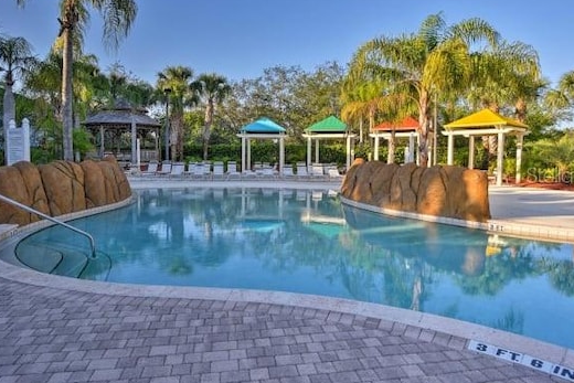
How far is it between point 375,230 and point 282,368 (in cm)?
757

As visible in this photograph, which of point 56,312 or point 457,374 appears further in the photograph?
point 56,312

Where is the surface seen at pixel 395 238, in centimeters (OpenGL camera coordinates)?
(242, -105, -929)

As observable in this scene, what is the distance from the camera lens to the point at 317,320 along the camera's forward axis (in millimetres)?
3867

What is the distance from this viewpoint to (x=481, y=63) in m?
12.8

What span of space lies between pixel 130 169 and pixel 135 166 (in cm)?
75

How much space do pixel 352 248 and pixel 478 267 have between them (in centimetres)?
230

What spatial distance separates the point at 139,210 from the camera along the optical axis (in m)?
12.7

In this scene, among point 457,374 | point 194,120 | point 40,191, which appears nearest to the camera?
point 457,374

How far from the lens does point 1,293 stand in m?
4.39

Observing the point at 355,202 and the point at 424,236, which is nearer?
the point at 424,236

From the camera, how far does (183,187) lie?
19173 mm

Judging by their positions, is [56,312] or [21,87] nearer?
[56,312]

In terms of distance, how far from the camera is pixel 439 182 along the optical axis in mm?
11084

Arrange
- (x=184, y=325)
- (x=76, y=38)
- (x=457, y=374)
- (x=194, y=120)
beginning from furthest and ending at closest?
(x=194, y=120)
(x=76, y=38)
(x=184, y=325)
(x=457, y=374)

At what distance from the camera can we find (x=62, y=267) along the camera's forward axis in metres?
6.70

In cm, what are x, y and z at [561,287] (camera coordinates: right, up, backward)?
(409, -143, -636)

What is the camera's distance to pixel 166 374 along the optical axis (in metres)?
2.87

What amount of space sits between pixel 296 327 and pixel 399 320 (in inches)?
37.1

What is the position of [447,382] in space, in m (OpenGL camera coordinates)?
(1.09, -1.30, -2.89)

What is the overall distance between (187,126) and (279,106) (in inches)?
368

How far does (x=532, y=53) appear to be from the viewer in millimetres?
16138

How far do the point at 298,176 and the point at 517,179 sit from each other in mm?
10831
